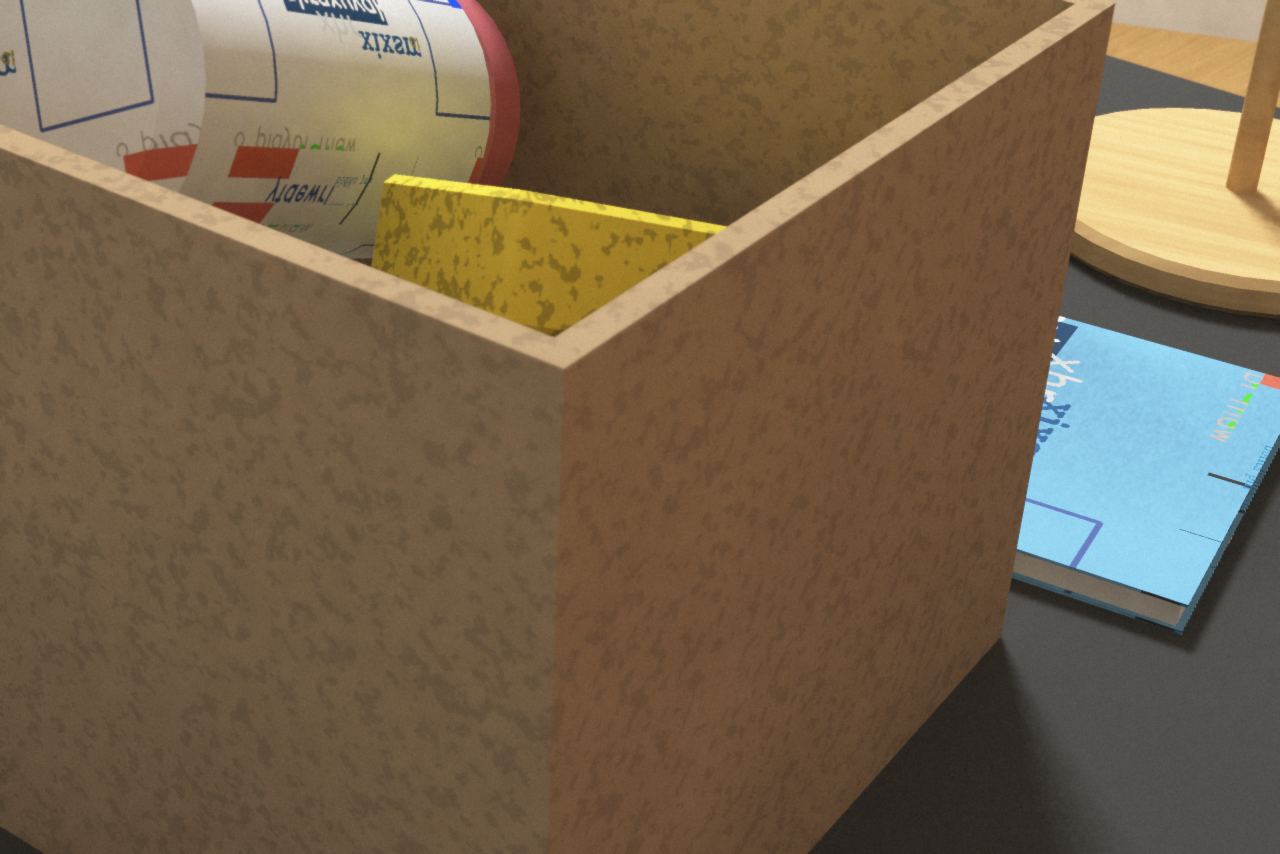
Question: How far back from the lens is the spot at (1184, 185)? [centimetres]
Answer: 73.2

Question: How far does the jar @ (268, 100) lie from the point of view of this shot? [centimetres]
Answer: 40.4

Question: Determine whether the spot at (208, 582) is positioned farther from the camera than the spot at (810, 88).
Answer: no

